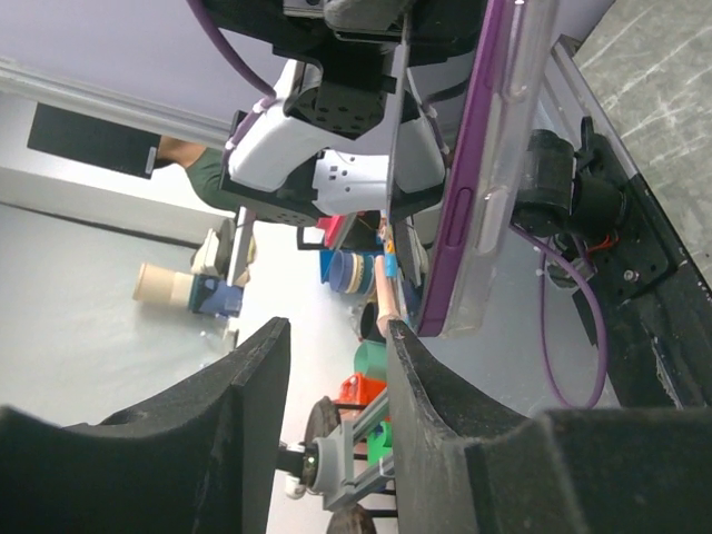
(1) How far is the phone at pixel (471,167) from where the picture was taken?
Solution: Around 0.11 meters.
(2) checking depth order, the point at (496,462) or the point at (0,320) nearer the camera?
Solution: The point at (496,462).
(3) What's the z-distance of the point at (108,184) from the camera?
Solution: Around 3.06 meters.
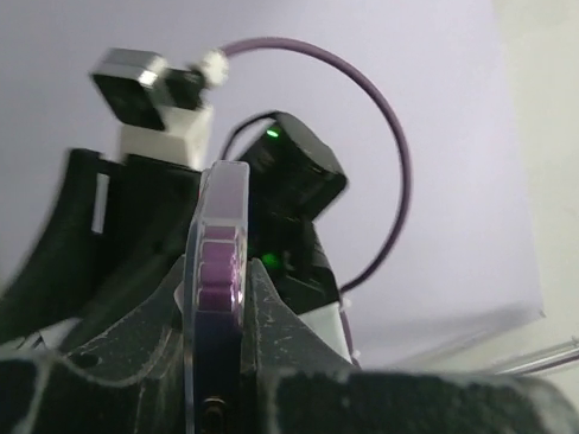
(4) How far is the point at (559,295) from where the picture was taken?
Solution: Around 1.02 meters.
(5) checking depth order, the point at (570,357) or the point at (2,314) nearer the camera?
Solution: The point at (2,314).
(6) What's the z-distance of the point at (296,260) from the camera?
Solution: Around 0.38 meters.
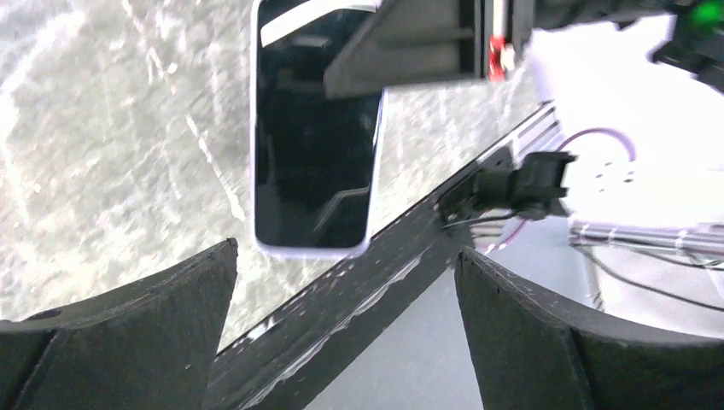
(7) How far is the pale lavender phone case at pixel (309,250) from where the picture was taken?
Solution: Around 0.23 meters.
(8) checking depth order, the point at (557,58) or the point at (364,284) nearer the camera?
Solution: The point at (364,284).
(9) What's the z-distance of the point at (81,40) from the camera?
Solution: Around 0.29 meters.
